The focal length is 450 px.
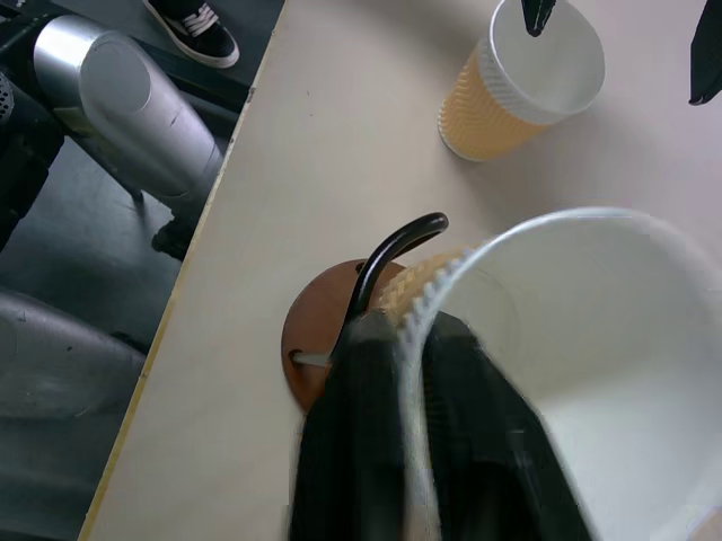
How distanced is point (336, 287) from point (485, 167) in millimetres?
142

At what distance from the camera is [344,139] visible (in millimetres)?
290

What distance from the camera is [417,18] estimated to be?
32.2 cm

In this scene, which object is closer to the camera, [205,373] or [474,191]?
[205,373]

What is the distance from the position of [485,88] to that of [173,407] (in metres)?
0.24

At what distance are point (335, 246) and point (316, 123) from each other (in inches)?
3.23

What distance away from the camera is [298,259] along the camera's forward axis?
0.877 ft

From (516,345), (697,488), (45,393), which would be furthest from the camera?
(45,393)

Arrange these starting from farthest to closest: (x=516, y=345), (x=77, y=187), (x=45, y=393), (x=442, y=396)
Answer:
(x=77, y=187) > (x=45, y=393) > (x=516, y=345) > (x=442, y=396)

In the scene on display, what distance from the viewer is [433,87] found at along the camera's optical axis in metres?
0.32

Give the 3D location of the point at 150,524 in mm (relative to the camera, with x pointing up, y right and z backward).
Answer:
(-129, -104, -223)

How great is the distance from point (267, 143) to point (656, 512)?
0.25 meters

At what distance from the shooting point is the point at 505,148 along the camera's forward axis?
279 mm

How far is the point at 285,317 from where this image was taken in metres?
0.26

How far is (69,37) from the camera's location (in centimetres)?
32.7

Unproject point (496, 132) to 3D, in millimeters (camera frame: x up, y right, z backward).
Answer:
(82, 84, -263)

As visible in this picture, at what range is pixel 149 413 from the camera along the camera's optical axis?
23.2 centimetres

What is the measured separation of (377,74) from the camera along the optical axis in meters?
0.30

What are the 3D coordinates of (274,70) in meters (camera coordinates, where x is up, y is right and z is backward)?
(0.129, -0.052, -0.285)

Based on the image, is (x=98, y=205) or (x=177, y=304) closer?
(x=177, y=304)

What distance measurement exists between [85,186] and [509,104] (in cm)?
92.1

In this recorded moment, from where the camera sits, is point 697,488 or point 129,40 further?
point 129,40

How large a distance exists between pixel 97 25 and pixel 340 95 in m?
0.21
